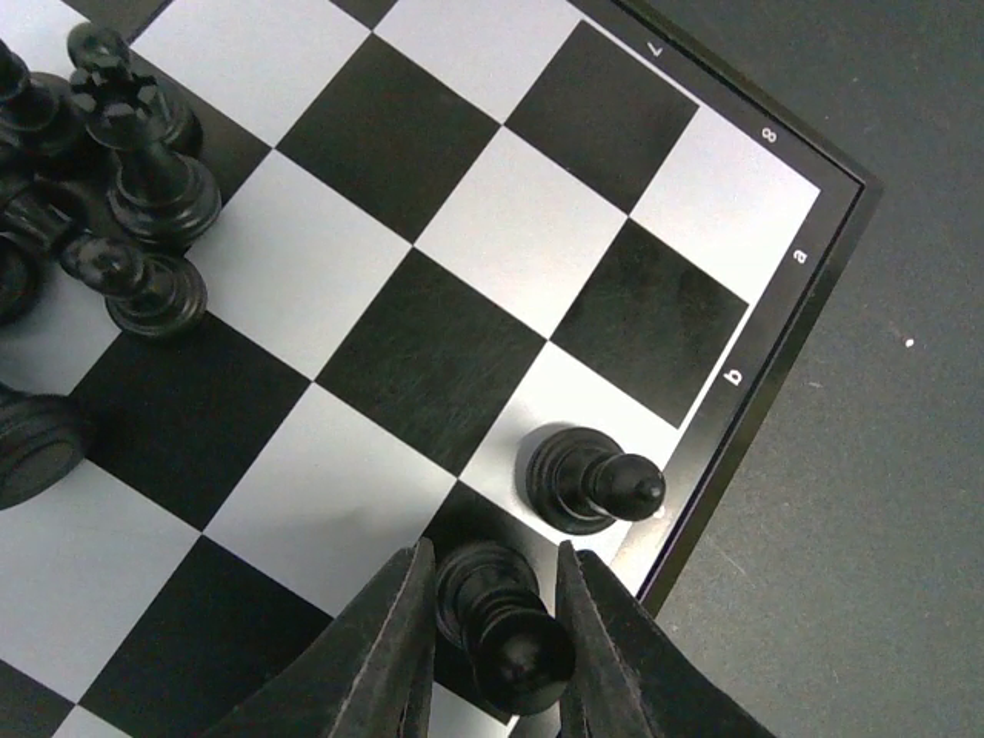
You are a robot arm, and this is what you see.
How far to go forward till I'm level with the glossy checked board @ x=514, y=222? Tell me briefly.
2 in more.
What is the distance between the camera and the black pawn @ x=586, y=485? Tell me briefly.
The camera is 4 in from the black pawn @ x=586, y=485.
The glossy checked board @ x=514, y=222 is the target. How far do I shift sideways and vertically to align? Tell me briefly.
It needs 0 in right and 2 in up.
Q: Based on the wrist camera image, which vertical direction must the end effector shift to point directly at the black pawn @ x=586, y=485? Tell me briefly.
Up, toward the black pawn @ x=586, y=485.
